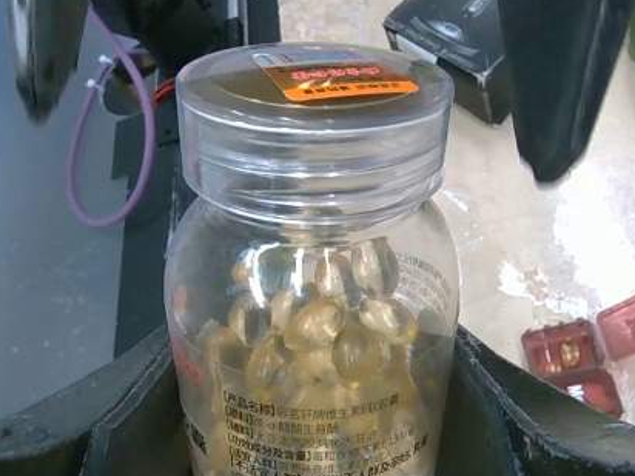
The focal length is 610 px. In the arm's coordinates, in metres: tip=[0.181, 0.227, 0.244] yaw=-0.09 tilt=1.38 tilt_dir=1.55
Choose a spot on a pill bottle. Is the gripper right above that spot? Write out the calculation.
Pill bottle: pixel (312, 258)
Spot straight below the gripper: (464, 460)
Error right in the picture ~ 0.024 m (measured in the arm's xy plane; from this camera angle, the point appears left of the landing spot)
Error up in the picture ~ -0.017 m (measured in the arm's xy plane; from this camera angle, the point appears above the landing spot)
Picture right, in the arm's axes = (cos(yaw), sin(yaw)) = (cos(-0.09), sin(-0.09)) = (0.996, -0.090)
Picture up, in the arm's axes = (-sin(yaw), cos(yaw)) = (0.090, 0.996)
Move = error right * picture right + error up * picture up = 0.024 * (0.996, -0.090) + (-0.017) * (0.090, 0.996) = (0.022, -0.019) m
New position = tip + move = (0.181, 0.227) + (0.022, -0.019) = (0.203, 0.208) m
Distance to move = sqrt(0.022**2 + (-0.019)**2) = 0.029 m
Lined up (within 0.02 m)? 0.029 >= 0.02, so no
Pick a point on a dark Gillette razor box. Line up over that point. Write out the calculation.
Dark Gillette razor box: pixel (449, 23)
Spot straight below the gripper: (464, 460)
Error right in the picture ~ 0.030 m (measured in the arm's xy plane; from this camera angle, the point appears left of the landing spot)
Error up in the picture ~ 0.273 m
Picture right, in the arm's axes = (cos(yaw), sin(yaw)) = (cos(-0.09), sin(-0.09)) = (0.996, -0.090)
Picture up, in the arm's axes = (-sin(yaw), cos(yaw)) = (0.090, 0.996)
Move = error right * picture right + error up * picture up = 0.030 * (0.996, -0.090) + 0.273 * (0.090, 0.996) = (0.054, 0.269) m
New position = tip + move = (0.181, 0.227) + (0.054, 0.269) = (0.235, 0.496) m
Distance to move = sqrt(0.054**2 + 0.269**2) = 0.274 m
Lined up before moving (within 0.02 m)? 0.274 >= 0.02, so no
